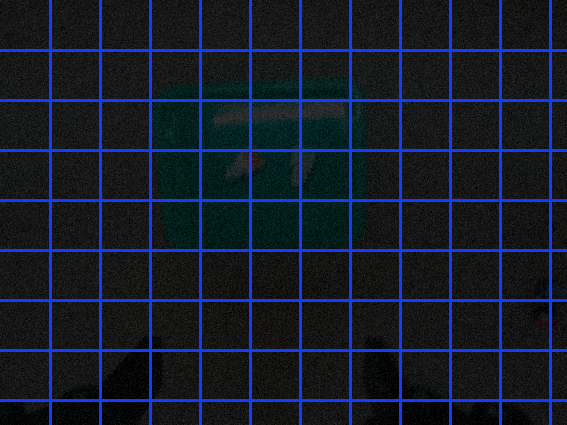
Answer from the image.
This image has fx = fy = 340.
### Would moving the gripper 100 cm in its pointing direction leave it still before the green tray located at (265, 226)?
Nope

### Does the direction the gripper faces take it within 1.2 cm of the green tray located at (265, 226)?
Nope

